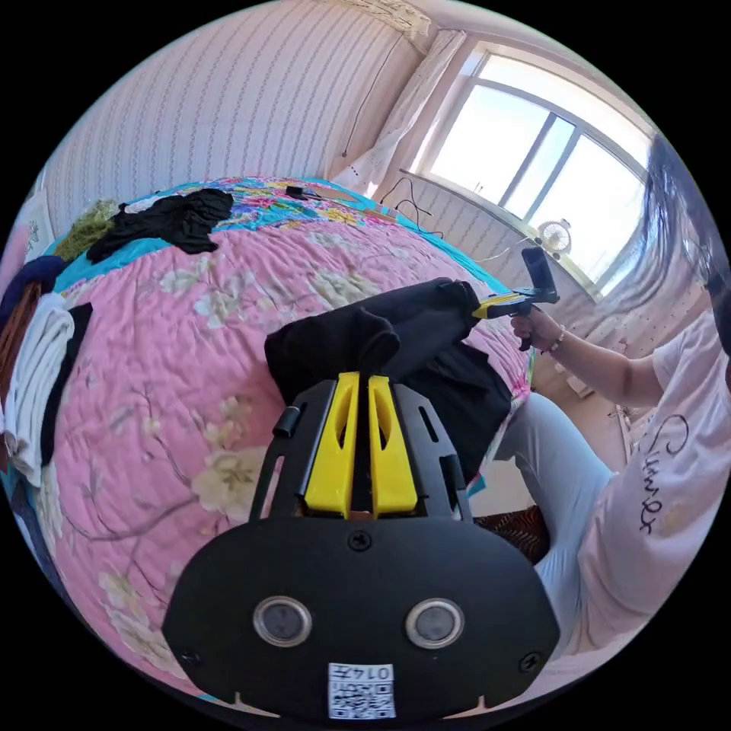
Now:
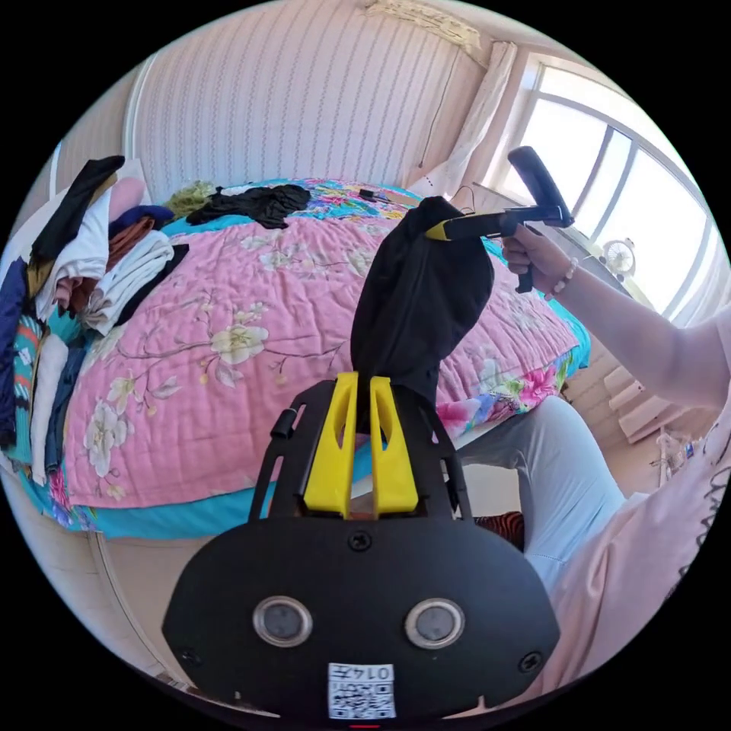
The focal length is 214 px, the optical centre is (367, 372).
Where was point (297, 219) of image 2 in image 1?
[226, 234]
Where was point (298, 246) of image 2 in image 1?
[242, 277]
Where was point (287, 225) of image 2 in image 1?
[216, 245]
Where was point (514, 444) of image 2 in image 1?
[512, 445]
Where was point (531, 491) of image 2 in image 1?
[543, 488]
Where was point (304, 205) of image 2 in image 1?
[228, 213]
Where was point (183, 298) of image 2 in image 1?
[109, 411]
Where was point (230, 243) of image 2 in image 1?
[145, 287]
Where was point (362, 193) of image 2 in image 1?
[290, 191]
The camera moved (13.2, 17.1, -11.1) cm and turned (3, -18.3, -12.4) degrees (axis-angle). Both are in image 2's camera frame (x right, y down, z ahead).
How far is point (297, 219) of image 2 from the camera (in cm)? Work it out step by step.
Match in image 1: (226, 234)
Lens distortion: too large to triangulate
Depth ≈ 73.6 cm
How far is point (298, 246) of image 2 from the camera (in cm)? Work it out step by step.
Match in image 1: (242, 277)
Lens distortion: too large to triangulate
Depth ≈ 60.4 cm
